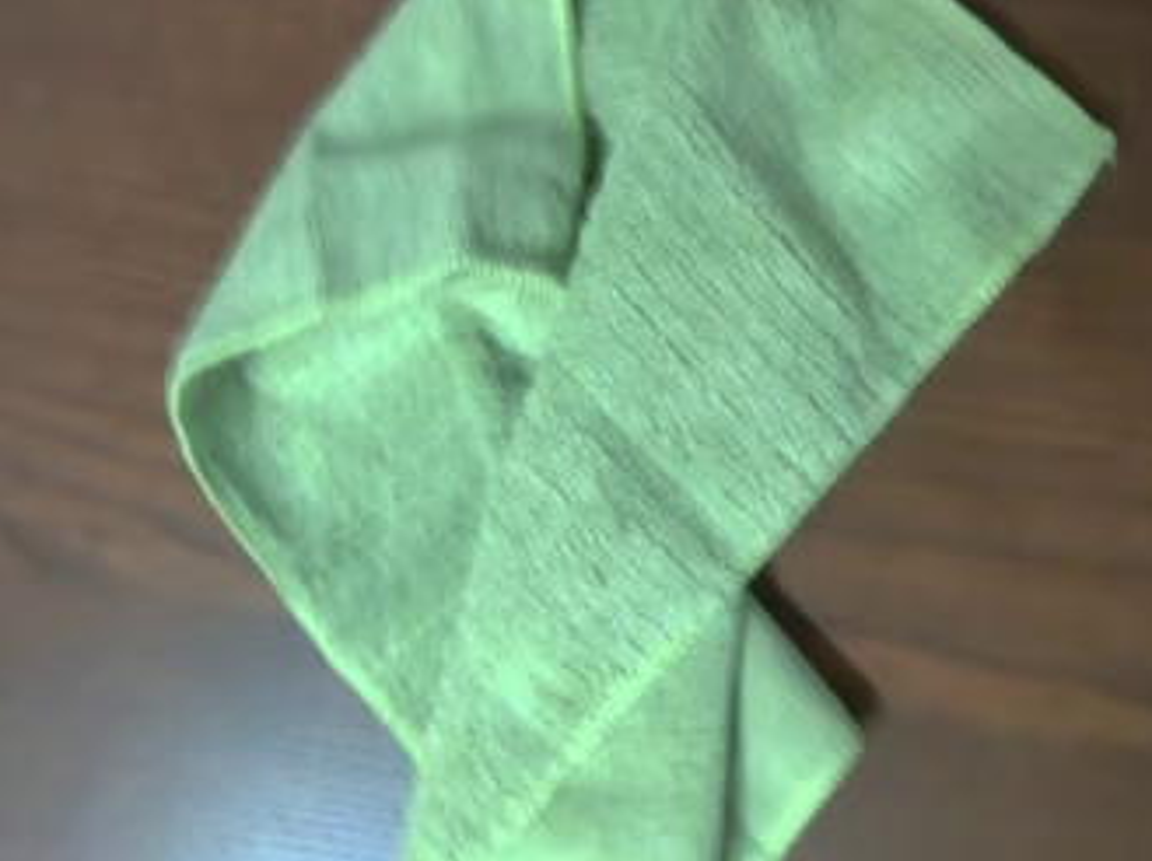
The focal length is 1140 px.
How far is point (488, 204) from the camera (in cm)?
27.0
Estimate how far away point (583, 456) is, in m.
0.280
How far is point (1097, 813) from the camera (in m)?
0.295
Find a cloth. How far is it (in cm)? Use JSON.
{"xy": [681, 169], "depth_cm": 27.0}
